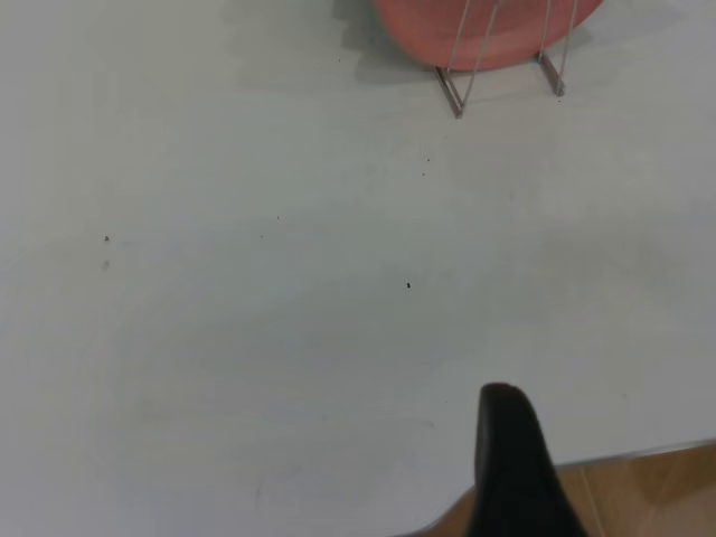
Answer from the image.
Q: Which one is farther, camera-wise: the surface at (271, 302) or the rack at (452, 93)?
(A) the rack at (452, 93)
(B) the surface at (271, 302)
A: A
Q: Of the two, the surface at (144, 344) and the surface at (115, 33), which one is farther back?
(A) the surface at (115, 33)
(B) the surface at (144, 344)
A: A
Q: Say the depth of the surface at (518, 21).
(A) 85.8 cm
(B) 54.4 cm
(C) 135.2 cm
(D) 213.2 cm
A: B
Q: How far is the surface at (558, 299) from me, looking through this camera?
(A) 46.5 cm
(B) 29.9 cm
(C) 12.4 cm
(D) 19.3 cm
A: A
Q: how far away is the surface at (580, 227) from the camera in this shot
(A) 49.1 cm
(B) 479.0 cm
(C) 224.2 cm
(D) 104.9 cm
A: A
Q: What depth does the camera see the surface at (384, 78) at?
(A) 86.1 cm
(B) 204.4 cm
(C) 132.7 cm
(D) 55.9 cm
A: D
